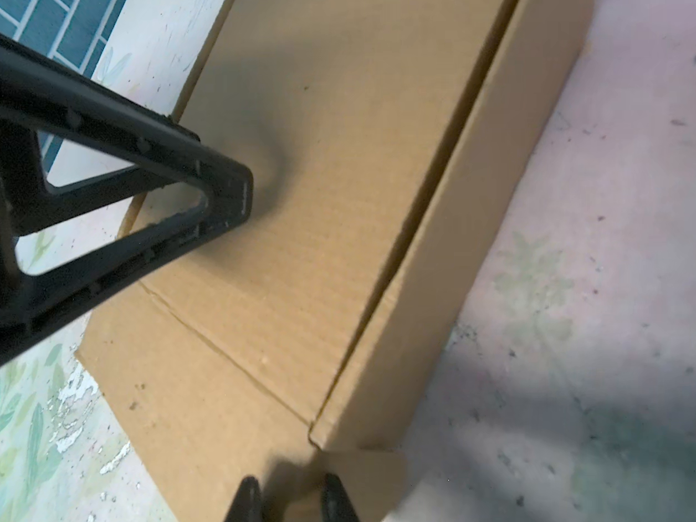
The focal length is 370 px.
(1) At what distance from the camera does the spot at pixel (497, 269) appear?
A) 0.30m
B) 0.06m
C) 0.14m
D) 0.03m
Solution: C) 0.14m
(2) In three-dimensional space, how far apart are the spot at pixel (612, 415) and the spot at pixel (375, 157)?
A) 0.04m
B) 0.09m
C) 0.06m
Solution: B) 0.09m
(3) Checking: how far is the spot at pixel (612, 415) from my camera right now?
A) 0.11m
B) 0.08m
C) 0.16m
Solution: A) 0.11m
